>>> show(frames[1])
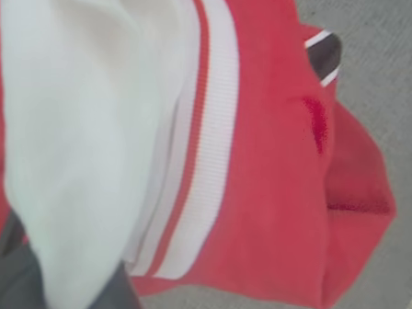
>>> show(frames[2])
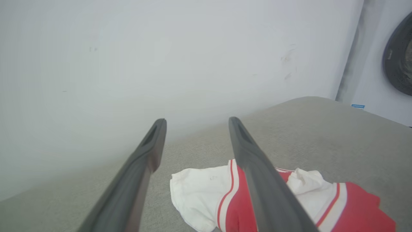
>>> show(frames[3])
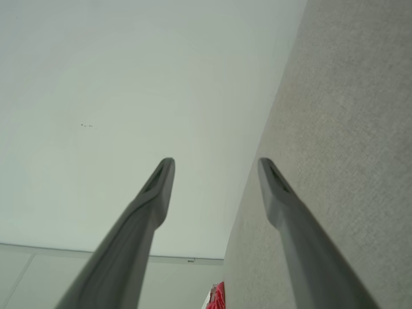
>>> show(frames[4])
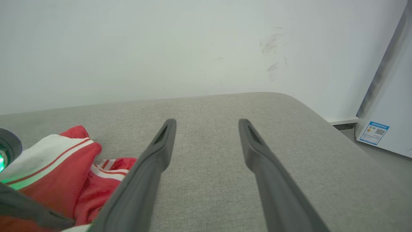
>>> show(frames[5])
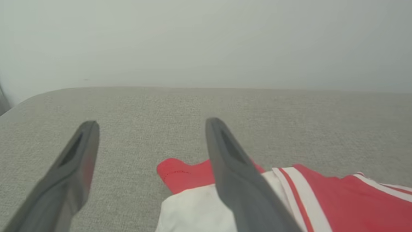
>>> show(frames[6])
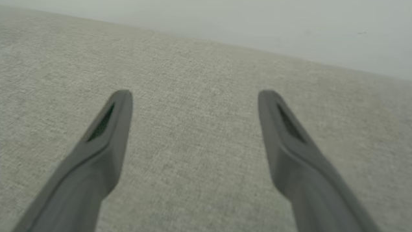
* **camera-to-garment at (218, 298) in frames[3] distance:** 25 inches
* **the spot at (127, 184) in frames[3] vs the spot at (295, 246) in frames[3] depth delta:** 29 inches
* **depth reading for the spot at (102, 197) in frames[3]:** 34 inches
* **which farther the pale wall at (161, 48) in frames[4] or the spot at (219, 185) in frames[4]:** The pale wall at (161, 48) in frames[4]
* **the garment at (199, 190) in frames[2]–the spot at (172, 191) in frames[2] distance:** 2 inches
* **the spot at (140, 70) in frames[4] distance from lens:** 23 inches
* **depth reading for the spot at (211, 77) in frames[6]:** 10 inches
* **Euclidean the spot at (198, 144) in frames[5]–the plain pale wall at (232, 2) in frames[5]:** 14 inches
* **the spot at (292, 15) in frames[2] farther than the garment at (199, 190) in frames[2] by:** 15 inches
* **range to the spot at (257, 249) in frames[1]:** 5 inches
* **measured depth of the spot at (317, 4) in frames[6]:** 17 inches
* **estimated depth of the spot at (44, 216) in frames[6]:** 3 inches
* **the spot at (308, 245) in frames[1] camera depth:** 5 inches
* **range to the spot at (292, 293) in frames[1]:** 6 inches
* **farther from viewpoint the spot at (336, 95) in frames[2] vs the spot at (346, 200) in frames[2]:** The spot at (336, 95) in frames[2]
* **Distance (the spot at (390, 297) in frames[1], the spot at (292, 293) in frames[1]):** 6 inches
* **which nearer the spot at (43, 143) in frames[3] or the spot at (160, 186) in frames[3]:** The spot at (160, 186) in frames[3]
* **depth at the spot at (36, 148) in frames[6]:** 7 inches
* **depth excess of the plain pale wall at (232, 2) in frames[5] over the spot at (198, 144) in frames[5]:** 9 inches
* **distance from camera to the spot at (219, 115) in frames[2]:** 26 inches
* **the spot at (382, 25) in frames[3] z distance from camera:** 6 inches
